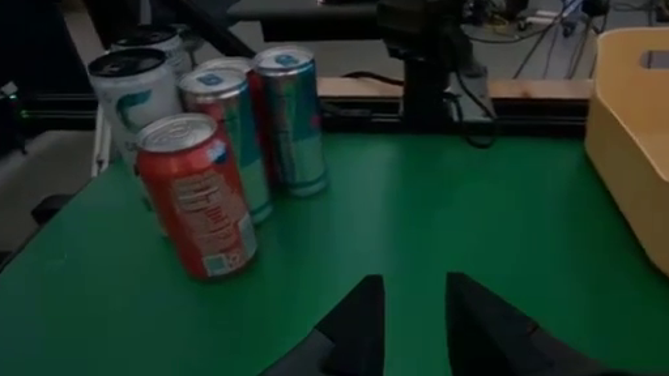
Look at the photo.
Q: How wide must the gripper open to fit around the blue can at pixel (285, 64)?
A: about 4.4 centimeters
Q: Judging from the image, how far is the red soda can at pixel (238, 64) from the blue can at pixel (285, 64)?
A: about 4.8 centimeters
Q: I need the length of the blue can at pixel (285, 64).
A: about 13.9 centimeters
